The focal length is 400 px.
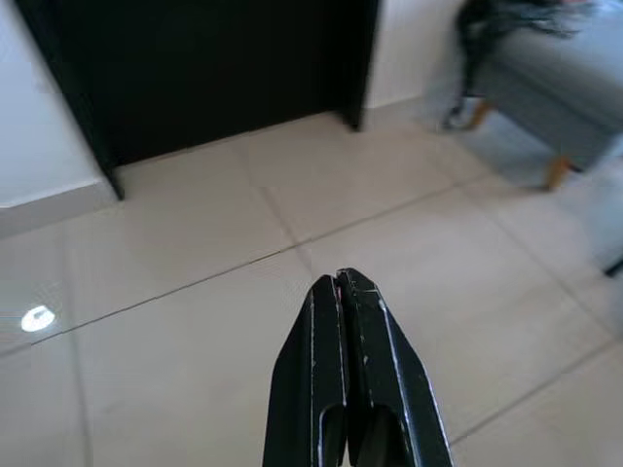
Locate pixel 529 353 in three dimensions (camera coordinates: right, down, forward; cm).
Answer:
(48.0, 27.3, 88.0)

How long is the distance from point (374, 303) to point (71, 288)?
1049 millimetres

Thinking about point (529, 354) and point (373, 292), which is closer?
point (373, 292)

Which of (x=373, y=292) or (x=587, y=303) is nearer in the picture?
(x=373, y=292)

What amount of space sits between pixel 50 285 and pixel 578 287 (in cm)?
129.9

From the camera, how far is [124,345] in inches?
34.15

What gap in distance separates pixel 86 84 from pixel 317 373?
3.583 feet

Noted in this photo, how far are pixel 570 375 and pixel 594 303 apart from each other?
0.701ft

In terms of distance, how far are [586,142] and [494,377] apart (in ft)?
2.103

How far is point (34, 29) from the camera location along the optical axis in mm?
771

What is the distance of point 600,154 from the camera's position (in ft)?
3.261

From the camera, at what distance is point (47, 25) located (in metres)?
0.794

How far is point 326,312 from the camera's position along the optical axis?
0.084m

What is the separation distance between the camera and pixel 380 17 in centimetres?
106.2

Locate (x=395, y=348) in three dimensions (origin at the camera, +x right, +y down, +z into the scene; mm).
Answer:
(15, 22, 75)

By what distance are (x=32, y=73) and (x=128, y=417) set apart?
0.732 metres

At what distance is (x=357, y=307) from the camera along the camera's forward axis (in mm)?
84

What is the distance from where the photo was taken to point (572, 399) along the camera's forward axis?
83.0 cm

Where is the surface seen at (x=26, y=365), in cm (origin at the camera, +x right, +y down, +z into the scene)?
(-61.5, 28.5, 83.8)

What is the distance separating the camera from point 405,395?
6.7cm
